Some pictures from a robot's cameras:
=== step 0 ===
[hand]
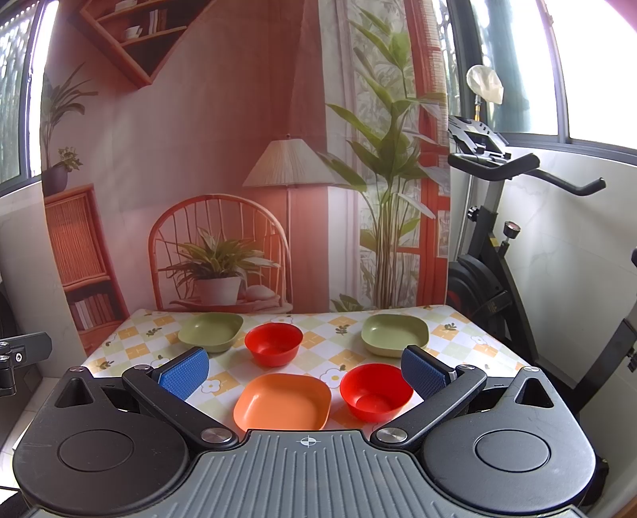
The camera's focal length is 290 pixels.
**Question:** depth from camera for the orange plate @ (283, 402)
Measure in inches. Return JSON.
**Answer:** {"result_in": 19.1}

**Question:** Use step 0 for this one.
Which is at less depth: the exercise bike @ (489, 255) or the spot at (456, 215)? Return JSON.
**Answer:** {"result": "exercise bike @ (489, 255)"}

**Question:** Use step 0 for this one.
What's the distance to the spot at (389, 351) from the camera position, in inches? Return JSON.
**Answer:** {"result_in": 22.5}

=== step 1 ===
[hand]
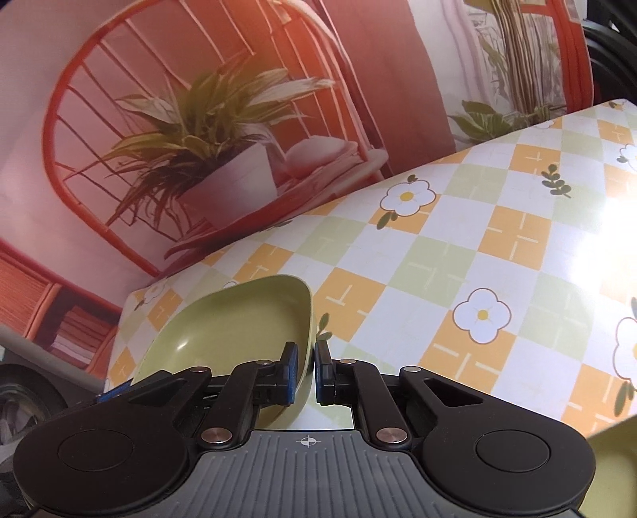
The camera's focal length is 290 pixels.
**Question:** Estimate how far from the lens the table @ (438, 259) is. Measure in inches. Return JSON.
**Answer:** {"result_in": 9.1}

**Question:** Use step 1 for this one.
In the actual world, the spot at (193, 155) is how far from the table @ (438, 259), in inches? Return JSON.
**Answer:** {"result_in": 12.5}

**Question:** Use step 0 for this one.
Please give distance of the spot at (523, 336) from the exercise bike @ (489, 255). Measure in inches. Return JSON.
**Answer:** {"result_in": 11.3}

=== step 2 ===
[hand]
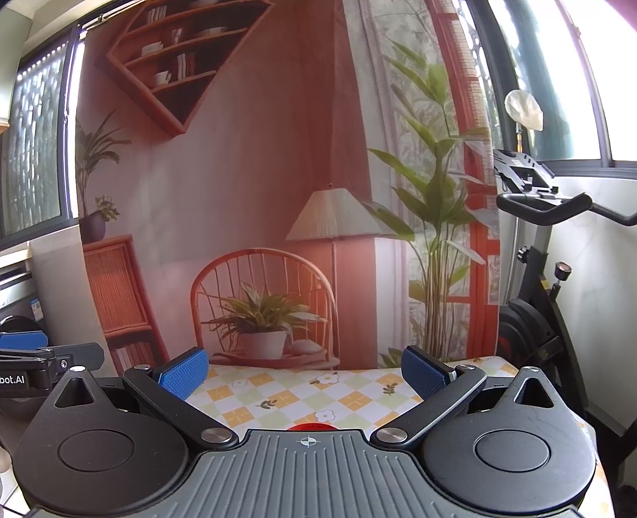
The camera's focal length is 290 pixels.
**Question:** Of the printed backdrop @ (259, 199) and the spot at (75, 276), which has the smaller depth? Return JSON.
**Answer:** {"result": "printed backdrop @ (259, 199)"}

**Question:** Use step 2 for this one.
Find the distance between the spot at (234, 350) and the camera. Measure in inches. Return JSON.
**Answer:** {"result_in": 35.1}

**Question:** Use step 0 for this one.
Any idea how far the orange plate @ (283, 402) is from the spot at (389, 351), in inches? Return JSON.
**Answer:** {"result_in": 9.3}

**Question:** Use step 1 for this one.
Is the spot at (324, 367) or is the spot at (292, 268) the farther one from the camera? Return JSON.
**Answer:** {"result": "spot at (292, 268)"}

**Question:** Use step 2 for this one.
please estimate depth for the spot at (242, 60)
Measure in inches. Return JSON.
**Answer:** {"result_in": 24.9}

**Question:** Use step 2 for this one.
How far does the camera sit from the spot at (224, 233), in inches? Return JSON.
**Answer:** {"result_in": 30.0}

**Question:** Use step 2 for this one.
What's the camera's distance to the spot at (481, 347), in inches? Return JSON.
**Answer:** {"result_in": 31.8}

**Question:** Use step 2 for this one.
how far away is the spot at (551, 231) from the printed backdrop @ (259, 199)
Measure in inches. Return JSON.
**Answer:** {"result_in": 33.2}

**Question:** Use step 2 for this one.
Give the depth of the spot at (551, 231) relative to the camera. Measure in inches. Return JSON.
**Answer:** {"result_in": 25.2}

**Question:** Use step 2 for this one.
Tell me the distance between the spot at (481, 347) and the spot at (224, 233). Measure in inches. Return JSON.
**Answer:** {"result_in": 33.2}

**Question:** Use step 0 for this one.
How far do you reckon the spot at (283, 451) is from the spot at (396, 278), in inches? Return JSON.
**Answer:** {"result_in": 36.0}

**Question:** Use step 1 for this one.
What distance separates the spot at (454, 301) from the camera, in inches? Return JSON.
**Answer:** {"result_in": 8.0}

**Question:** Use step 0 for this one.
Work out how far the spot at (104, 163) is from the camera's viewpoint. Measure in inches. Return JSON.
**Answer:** {"result_in": 25.7}

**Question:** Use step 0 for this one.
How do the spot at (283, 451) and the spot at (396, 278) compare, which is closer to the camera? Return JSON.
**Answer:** {"result": "spot at (283, 451)"}

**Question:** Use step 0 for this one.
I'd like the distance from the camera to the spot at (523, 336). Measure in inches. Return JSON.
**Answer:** {"result_in": 27.2}

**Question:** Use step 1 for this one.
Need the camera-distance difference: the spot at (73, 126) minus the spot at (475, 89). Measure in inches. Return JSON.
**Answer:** {"result_in": -3.6}

